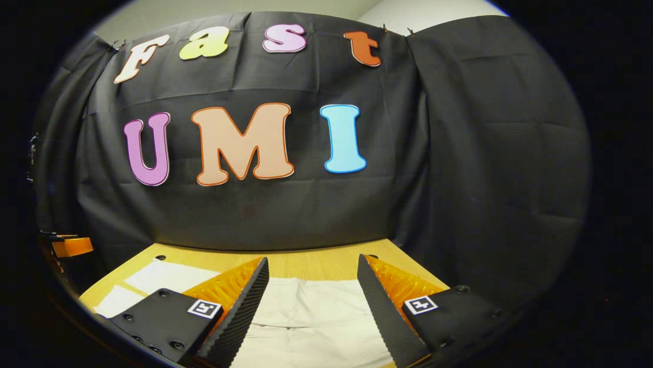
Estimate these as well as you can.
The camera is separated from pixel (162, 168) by 20.8 inches.
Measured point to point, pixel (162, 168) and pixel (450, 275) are 55.0 inches apart.
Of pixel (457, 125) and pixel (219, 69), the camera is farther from pixel (457, 125).
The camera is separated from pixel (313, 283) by 20.6 inches.
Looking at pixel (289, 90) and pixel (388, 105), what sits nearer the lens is pixel (289, 90).
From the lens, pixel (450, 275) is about 26.8 inches away.
